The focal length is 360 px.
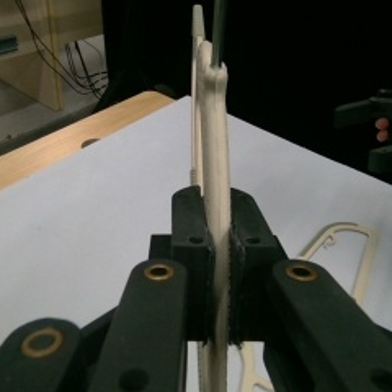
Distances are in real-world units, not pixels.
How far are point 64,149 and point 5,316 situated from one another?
32.0 centimetres

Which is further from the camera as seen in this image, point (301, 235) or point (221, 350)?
point (301, 235)

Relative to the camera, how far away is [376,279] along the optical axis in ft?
1.500

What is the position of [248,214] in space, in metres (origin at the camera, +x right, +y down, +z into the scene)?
(0.014, 0.005, 0.094)

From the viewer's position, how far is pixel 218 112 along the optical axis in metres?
0.089

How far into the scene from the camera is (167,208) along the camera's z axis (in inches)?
19.70

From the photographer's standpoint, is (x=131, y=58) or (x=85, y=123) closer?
(x=85, y=123)

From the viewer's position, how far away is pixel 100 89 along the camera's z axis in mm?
1964

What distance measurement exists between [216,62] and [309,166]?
574 millimetres

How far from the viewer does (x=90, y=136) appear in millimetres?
634

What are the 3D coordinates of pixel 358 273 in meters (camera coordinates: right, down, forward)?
(0.205, 0.098, 0.461)

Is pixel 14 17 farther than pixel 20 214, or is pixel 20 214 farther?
pixel 14 17

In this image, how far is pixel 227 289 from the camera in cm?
8.6

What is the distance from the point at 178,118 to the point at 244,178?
7.95 inches

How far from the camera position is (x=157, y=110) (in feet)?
2.434

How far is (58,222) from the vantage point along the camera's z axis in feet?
1.471

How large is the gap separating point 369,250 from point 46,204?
0.442 meters

